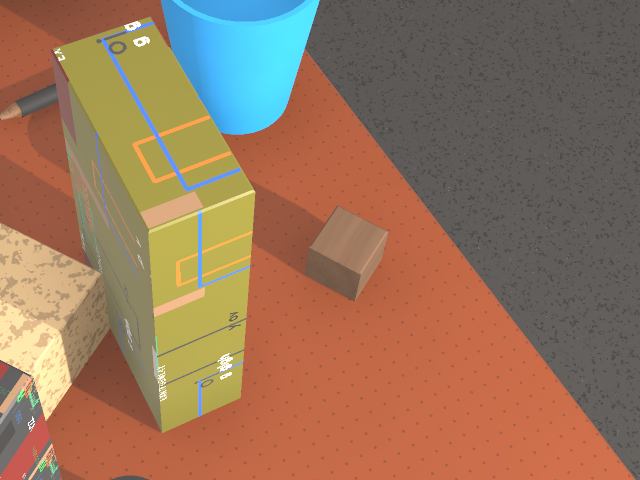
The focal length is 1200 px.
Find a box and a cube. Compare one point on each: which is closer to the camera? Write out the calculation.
Box: at (158, 217), depth: about 42.0 cm
Cube: at (345, 253), depth: about 59.9 cm
Depths: 42.0 < 59.9
Answer: box
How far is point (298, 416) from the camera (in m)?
0.583
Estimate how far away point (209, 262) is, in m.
0.456
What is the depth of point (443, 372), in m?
0.602
